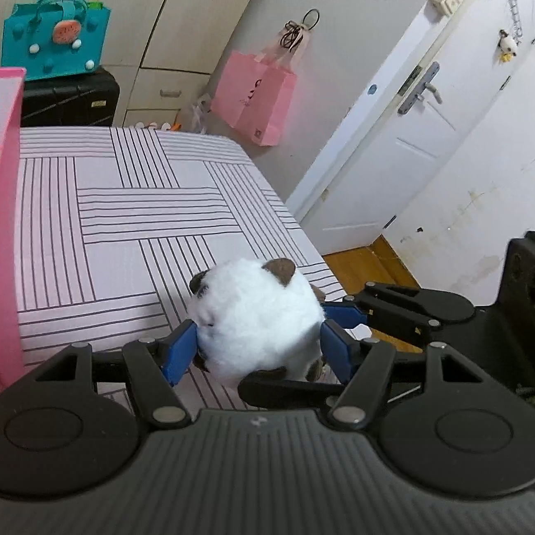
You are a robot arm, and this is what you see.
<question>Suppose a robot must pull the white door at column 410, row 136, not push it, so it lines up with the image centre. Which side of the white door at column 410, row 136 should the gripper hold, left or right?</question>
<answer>left</answer>
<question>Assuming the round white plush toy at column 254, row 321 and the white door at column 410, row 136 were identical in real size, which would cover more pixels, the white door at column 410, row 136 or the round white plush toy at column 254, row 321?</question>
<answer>the round white plush toy</answer>
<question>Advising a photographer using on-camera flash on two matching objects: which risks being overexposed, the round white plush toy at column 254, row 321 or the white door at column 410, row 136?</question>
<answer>the round white plush toy</answer>
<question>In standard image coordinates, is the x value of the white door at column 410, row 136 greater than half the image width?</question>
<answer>yes</answer>
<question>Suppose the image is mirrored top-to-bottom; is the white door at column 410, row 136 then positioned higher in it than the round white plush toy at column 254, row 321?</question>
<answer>no</answer>
